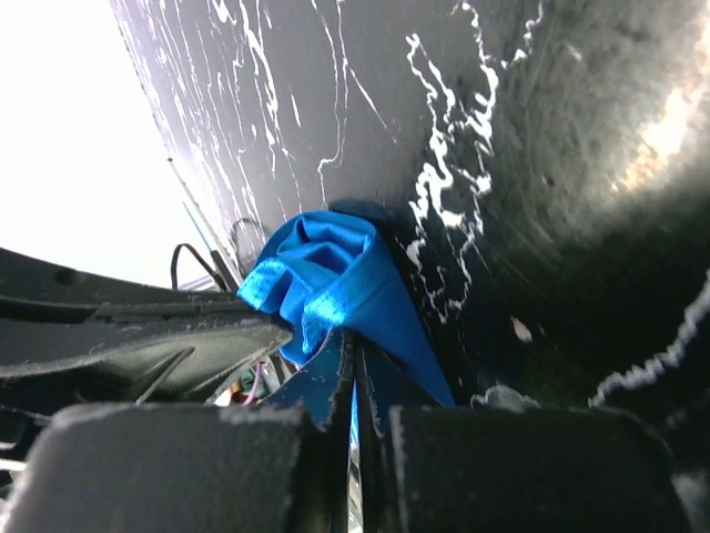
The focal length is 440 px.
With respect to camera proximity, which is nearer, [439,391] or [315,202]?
[439,391]

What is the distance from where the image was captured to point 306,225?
0.510 feet

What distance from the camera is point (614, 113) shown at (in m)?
0.06

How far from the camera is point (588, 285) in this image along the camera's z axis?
0.07 meters

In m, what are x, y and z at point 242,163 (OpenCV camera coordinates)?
(-0.067, -0.061, 0.247)

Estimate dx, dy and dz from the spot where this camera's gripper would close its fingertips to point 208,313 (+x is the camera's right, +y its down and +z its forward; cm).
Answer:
(-5.2, -0.4, 0.4)

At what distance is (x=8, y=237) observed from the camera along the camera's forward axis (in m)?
0.63

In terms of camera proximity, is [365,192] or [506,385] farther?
[365,192]

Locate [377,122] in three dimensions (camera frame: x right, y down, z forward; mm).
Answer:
(4, -36, 105)

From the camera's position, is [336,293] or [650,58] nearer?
[650,58]

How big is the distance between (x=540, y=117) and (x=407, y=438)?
0.177ft

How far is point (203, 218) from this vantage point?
1.837 ft

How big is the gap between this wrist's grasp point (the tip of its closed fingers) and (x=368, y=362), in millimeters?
47

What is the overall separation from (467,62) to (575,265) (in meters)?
0.04

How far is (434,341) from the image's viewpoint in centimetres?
12.9

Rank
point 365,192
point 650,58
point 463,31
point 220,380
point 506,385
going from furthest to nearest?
point 220,380, point 365,192, point 506,385, point 463,31, point 650,58

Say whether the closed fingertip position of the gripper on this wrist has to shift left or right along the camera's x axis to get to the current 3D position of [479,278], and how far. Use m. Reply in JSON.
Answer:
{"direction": "right", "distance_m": 0.028}

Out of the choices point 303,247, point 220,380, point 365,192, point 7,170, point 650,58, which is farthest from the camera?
point 7,170

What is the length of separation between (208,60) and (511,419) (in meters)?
0.23

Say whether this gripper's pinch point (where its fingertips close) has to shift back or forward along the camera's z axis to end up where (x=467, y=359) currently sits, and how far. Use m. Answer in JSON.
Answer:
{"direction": "back", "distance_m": 0.033}

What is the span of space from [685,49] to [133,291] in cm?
16.4

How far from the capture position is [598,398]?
8.0 cm

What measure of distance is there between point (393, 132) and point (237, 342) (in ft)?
0.31

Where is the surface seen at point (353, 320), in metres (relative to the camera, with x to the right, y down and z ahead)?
(-0.002, 0.014, 0.122)

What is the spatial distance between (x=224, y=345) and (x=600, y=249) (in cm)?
12.8

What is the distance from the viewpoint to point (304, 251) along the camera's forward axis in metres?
0.14

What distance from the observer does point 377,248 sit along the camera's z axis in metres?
0.12
